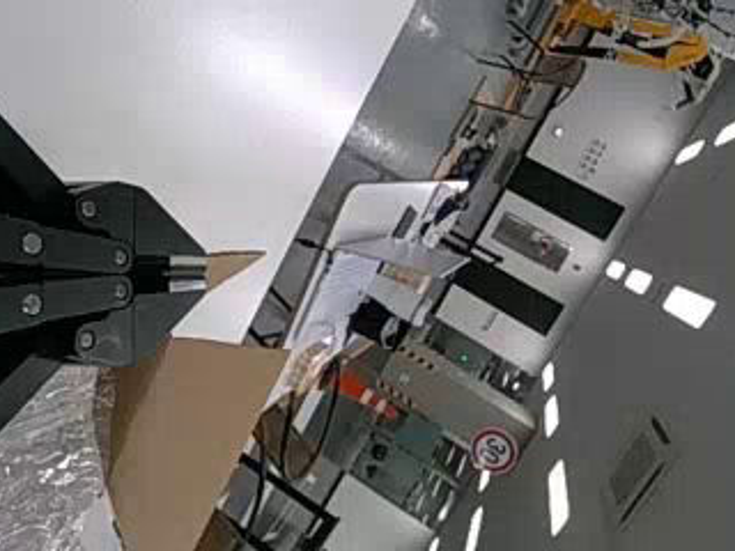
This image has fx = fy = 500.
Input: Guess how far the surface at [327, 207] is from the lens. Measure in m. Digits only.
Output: 2.75
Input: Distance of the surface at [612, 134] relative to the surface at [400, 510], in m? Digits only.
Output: 8.50
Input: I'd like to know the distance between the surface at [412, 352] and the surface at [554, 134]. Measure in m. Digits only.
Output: 5.05
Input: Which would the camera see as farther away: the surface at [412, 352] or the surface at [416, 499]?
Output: surface at [416, 499]
